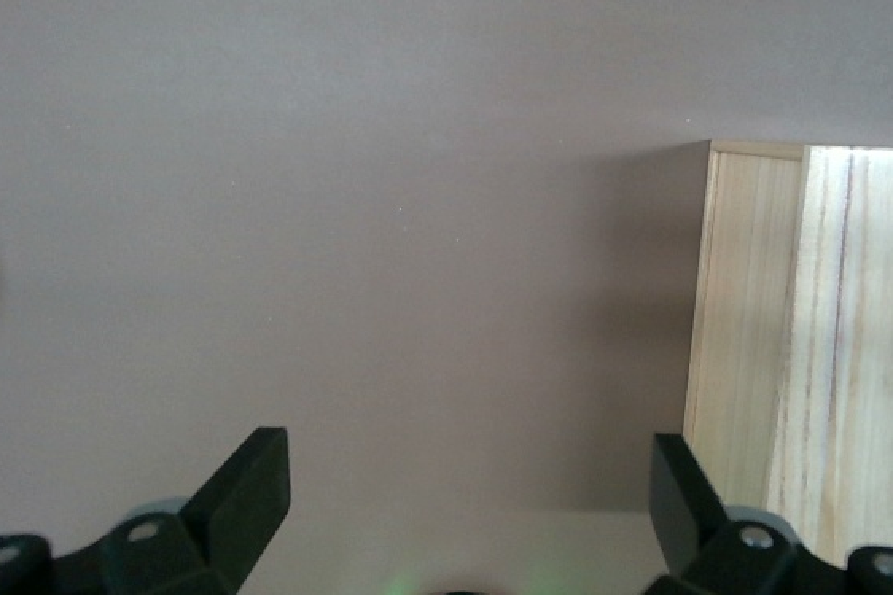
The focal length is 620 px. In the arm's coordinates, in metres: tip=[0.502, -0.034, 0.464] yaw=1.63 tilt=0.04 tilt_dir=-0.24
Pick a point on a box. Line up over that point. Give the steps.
Box: at (863, 358)
Going straight down, the gripper lands at: (505, 238)
Offset right in the picture ≈ 0.255 m
Offset up in the picture ≈ -0.062 m
Picture right, in the arm's axes = (cos(yaw), sin(yaw)) = (cos(1.63), sin(1.63)) = (-0.059, 0.998)
Picture up, in the arm's axes = (-sin(yaw), cos(yaw)) = (-0.998, -0.059)
Move = offset right × picture right + offset up × picture up = 0.255 × (-0.059, 0.998) + (-0.062) × (-0.998, -0.059) = (0.047, 0.258) m
Goal = tip + move = (0.502, -0.034) + (0.047, 0.258) = (0.549, 0.224) m
Distance to move = √(0.047² + 0.258²) = 0.262 m
Lined up to begin with (within 0.02 m)? 0.262 ≥ 0.02, so no
